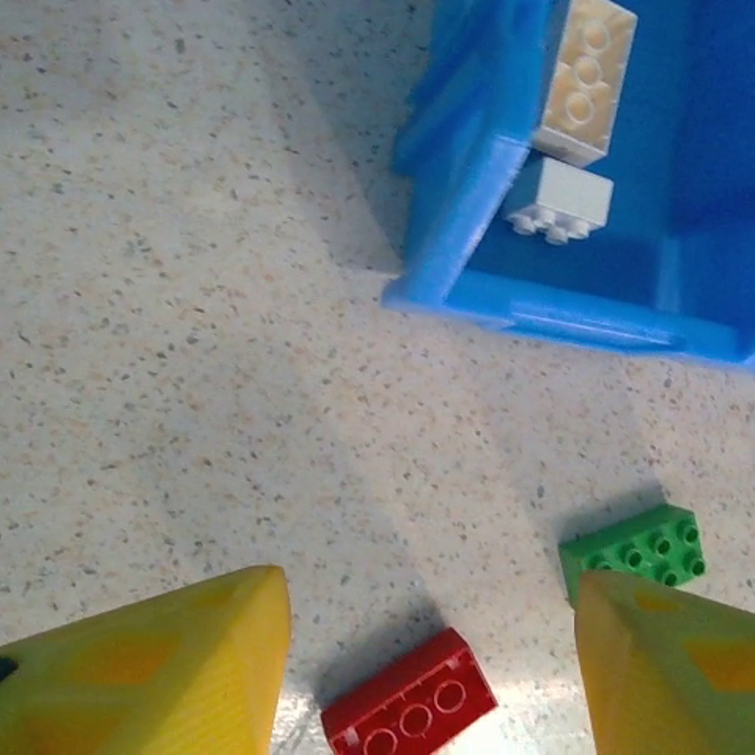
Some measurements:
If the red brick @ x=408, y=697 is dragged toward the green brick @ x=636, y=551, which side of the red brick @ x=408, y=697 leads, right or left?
right
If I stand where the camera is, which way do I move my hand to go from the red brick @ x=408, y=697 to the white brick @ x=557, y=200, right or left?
right
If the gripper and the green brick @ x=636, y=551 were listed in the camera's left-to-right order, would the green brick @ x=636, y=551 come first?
no
